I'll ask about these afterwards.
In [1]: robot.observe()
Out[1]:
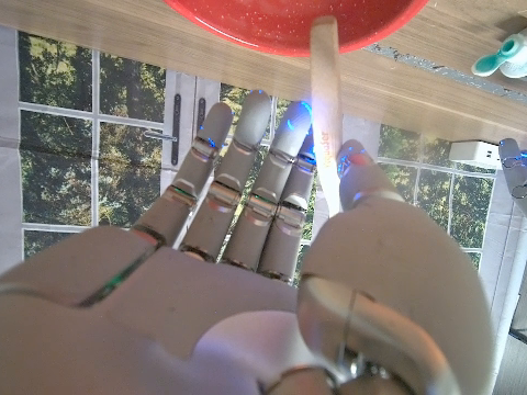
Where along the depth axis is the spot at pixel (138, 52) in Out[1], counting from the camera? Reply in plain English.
Roughly 0.423 metres.
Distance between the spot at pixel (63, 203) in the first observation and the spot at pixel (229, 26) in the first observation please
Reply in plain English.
0.470 metres
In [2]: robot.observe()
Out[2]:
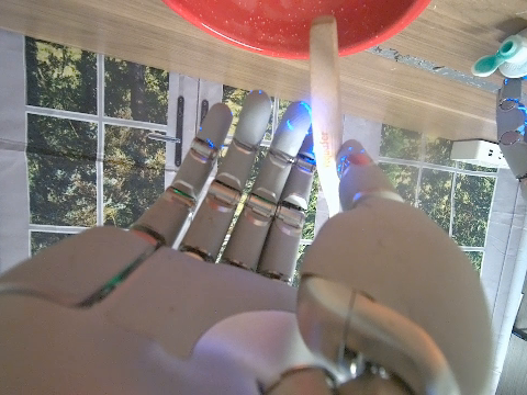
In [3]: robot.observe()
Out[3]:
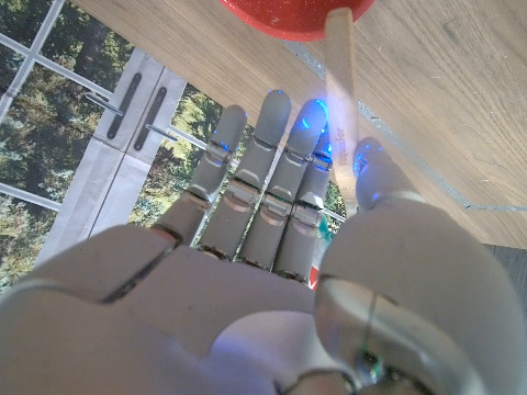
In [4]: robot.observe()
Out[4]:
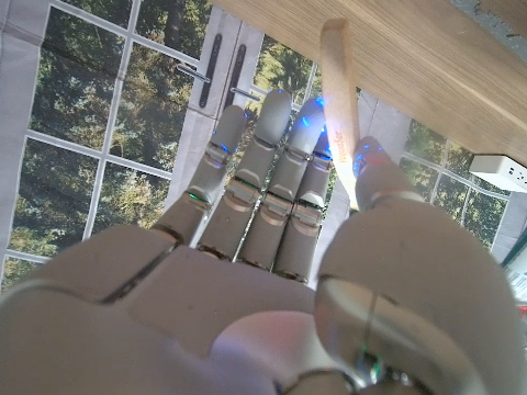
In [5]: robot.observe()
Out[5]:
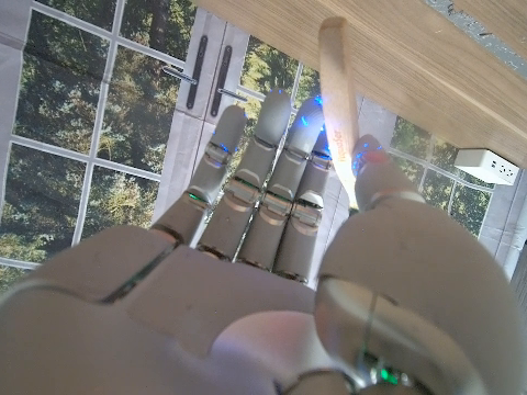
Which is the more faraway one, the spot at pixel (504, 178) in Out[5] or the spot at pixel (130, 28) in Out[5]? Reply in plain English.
The spot at pixel (504, 178) in Out[5], I'd say.
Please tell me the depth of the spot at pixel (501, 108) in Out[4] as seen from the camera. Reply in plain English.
The camera is 0.409 metres from the spot at pixel (501, 108) in Out[4].
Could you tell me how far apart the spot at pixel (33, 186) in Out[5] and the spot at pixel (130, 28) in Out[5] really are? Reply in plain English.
Around 0.304 metres, point to point.
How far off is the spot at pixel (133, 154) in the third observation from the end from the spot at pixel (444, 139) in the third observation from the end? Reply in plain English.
It's about 0.514 metres.
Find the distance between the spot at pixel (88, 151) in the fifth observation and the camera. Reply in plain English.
0.455 metres or so.
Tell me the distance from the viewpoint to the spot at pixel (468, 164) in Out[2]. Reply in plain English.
0.648 metres from the camera.
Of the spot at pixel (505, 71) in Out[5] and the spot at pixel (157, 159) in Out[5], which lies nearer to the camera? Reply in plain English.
Should be the spot at pixel (505, 71) in Out[5].
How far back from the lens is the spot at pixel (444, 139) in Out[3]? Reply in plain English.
0.335 metres from the camera.
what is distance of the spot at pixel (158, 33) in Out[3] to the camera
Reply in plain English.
Approximately 0.408 metres.
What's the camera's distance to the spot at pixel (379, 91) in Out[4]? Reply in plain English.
The depth is 0.512 metres.
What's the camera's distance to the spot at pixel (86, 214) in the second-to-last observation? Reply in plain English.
That's 0.467 metres.
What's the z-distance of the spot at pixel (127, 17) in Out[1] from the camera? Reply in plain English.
0.321 metres or so.
